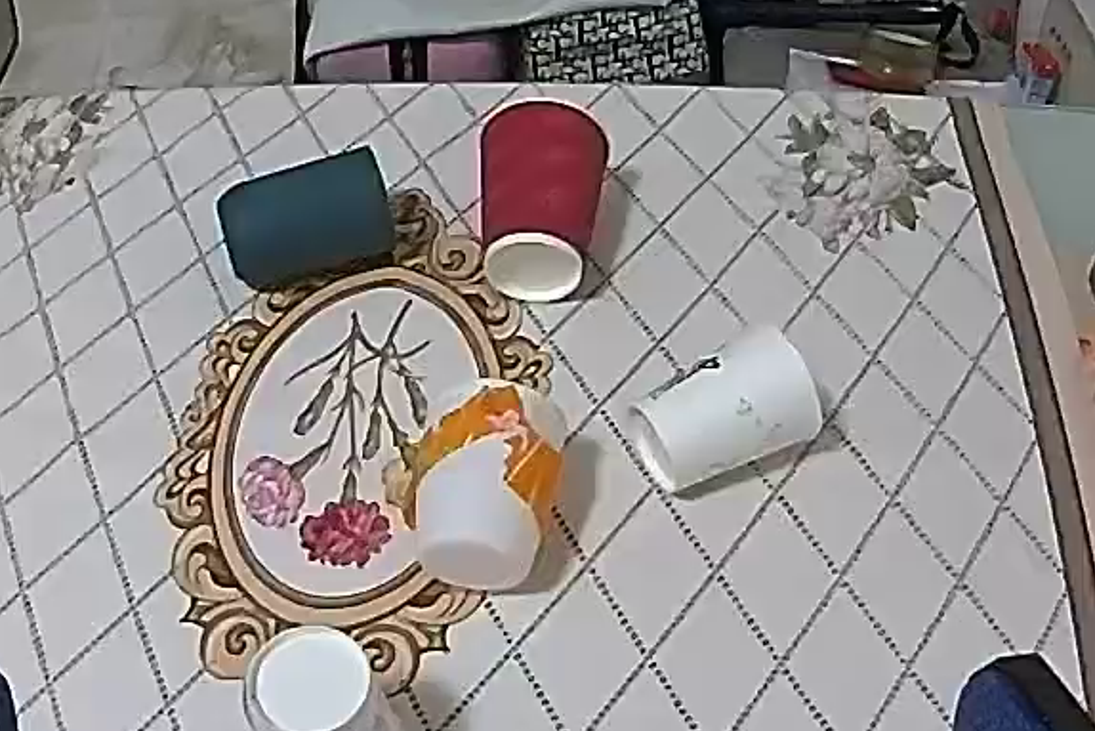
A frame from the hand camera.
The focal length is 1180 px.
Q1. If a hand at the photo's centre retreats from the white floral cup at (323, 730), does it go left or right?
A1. right

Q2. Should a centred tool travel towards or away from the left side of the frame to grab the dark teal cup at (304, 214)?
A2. towards

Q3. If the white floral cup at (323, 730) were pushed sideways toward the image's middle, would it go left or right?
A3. right

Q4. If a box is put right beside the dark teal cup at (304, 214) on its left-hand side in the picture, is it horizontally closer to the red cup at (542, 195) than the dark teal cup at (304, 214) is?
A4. no

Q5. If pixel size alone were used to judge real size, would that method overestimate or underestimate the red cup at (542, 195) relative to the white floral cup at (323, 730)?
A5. underestimate

